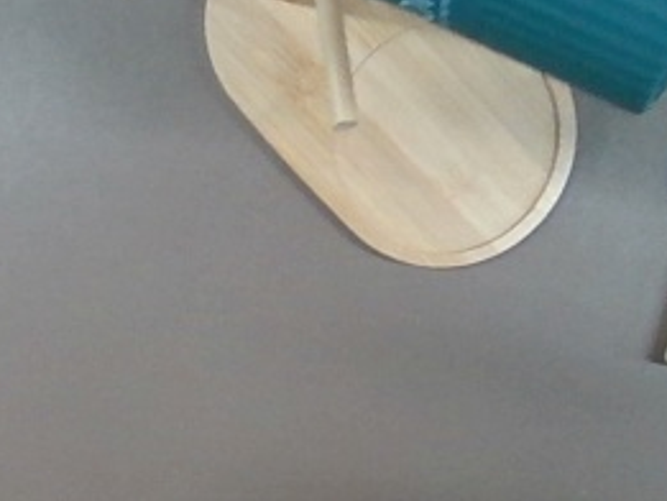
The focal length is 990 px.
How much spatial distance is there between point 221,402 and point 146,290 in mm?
76

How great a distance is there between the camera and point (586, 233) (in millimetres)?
574

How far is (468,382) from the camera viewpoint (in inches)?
22.43

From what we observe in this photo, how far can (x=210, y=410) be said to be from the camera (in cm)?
55.1

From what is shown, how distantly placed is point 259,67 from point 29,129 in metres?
0.127

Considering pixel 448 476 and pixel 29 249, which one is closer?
pixel 29 249

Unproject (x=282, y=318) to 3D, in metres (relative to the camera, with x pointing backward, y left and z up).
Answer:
(-0.554, 0.029, -0.038)

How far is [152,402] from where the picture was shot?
1.794 feet

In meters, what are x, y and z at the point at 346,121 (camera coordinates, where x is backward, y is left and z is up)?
(-0.388, -0.003, 0.047)

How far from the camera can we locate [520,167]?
0.563m

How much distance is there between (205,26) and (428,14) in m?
0.234

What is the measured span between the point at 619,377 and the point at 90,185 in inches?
12.33

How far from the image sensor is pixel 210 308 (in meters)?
0.549

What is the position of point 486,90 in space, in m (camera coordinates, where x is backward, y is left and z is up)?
(-0.558, -0.078, 0.082)

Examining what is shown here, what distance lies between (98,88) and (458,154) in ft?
0.642

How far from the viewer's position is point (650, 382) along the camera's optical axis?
22.94 inches

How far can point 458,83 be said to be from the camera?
0.556 metres

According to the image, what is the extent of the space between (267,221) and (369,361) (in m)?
0.097

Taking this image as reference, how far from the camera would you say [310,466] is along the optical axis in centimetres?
56.0
